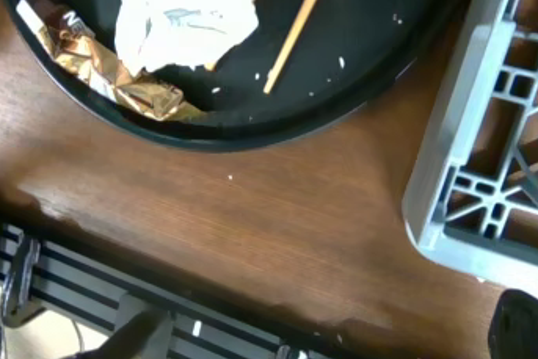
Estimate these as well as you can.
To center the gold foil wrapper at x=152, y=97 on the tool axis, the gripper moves 6 cm to the left and 6 cm down.
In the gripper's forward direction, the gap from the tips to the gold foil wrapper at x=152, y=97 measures 26 cm.
